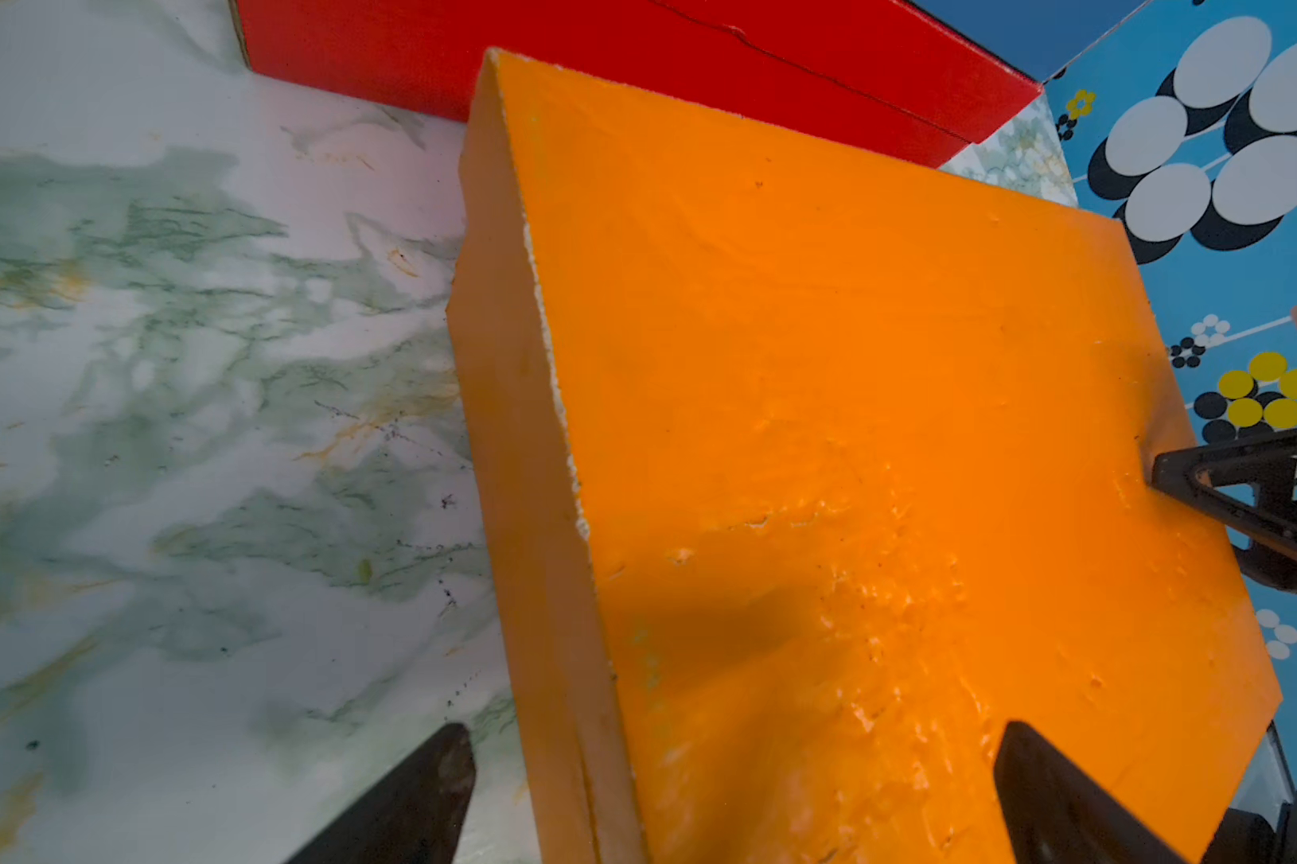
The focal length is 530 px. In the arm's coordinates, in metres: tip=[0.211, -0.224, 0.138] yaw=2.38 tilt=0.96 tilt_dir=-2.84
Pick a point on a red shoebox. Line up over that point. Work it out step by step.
Red shoebox: at (850, 71)
Where the gripper would land: (688, 740)
Error right in the image ≈ 0.088 m
Error up in the image ≈ 0.245 m
Image right, in the arm's axes = (cos(yaw), sin(yaw)) = (cos(2.38), sin(2.38)) = (-0.724, 0.690)
Image up, in the arm's axes = (-sin(yaw), cos(yaw)) = (-0.690, -0.724)
Move = error right × image right + error up × image up = 0.088 × (-0.724, 0.690) + 0.245 × (-0.690, -0.724) = (-0.233, -0.117) m
Target = tip + move = (0.211, -0.224) + (-0.233, -0.117) = (-0.022, -0.341) m
Length of the move = √((-0.233)² + (-0.117)²) = 0.261 m
Lined up to begin with (within 0.02 m)? 0.261 ≥ 0.02, so no
